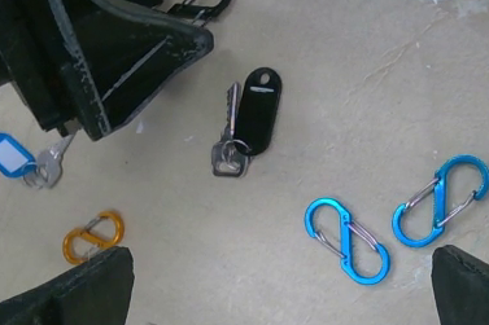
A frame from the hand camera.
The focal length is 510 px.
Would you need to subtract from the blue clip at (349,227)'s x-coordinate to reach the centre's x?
yes
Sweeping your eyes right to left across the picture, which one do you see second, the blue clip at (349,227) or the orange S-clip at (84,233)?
the orange S-clip
